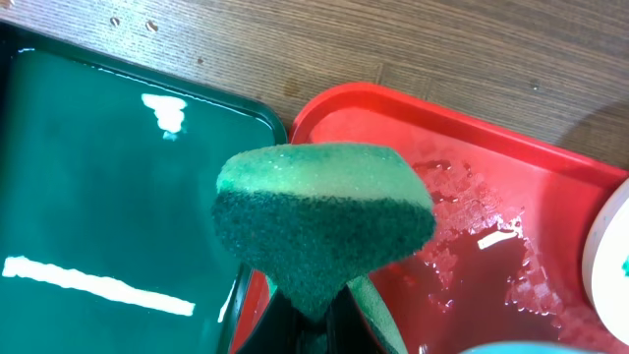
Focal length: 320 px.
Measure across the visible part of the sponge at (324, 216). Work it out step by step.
Physical span ~ 3.6 cm
Endpoints: (274, 146), (365, 272)
Span in the image = sqrt((365 - 274)**2 + (272 - 146)**2) = 155 px
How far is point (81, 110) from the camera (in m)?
0.20
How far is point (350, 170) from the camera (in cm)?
7.2
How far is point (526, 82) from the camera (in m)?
0.23
